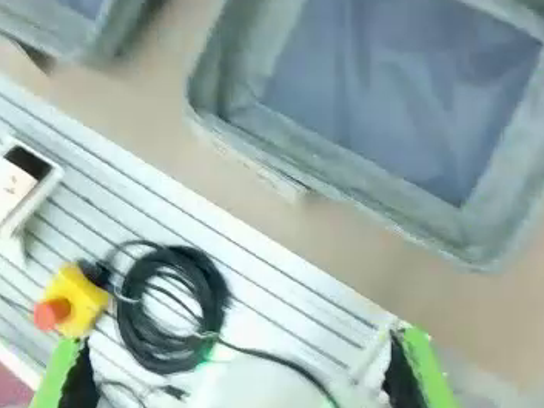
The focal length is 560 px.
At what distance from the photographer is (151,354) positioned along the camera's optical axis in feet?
2.179

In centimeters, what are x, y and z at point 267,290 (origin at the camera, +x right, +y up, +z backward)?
(-0.5, -10.2, -65.2)

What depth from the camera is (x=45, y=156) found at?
0.705m

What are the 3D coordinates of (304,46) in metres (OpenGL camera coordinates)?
(0.029, 0.137, -0.471)

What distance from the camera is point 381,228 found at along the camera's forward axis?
1.576ft

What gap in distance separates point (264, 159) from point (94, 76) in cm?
22.6

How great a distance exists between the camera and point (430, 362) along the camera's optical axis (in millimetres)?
121

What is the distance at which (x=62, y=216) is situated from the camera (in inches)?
27.80

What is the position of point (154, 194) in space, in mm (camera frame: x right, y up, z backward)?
(-144, 11, -674)

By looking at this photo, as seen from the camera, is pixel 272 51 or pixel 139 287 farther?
pixel 139 287

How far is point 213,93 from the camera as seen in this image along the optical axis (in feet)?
1.476

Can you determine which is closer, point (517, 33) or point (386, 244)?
point (517, 33)

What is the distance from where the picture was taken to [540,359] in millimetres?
457

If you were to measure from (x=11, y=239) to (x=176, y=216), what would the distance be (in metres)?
0.258

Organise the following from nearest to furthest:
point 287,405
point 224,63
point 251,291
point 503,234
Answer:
point 503,234, point 224,63, point 287,405, point 251,291

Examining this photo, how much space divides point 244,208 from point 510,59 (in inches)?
10.69

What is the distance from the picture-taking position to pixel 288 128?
0.481m

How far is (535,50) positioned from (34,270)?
67.1 cm

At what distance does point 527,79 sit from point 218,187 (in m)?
0.293

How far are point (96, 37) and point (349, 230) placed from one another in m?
0.274

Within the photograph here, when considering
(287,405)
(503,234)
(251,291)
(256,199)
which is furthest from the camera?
(251,291)

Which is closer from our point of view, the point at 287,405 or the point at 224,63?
the point at 224,63

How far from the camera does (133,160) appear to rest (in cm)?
67.5
